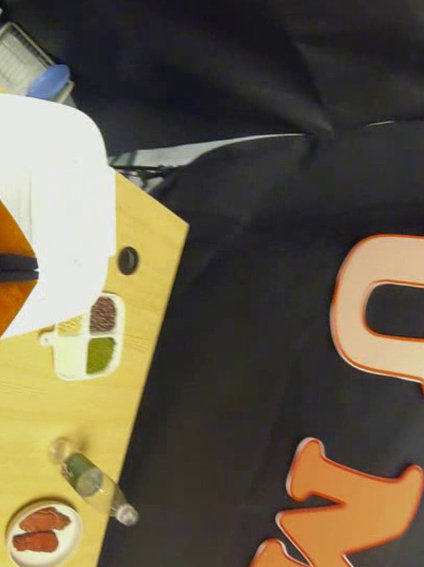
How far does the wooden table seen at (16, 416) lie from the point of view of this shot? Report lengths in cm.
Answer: 41.7
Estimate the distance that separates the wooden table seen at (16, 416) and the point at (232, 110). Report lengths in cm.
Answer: 91.3
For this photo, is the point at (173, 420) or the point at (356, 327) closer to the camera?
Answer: point at (356, 327)
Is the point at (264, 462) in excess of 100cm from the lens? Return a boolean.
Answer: False
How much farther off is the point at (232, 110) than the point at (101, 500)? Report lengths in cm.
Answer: 44.2
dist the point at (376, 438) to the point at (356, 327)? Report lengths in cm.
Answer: 21.4
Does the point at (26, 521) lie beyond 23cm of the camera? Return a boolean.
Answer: True
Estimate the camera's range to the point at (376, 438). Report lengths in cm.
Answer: 47.7
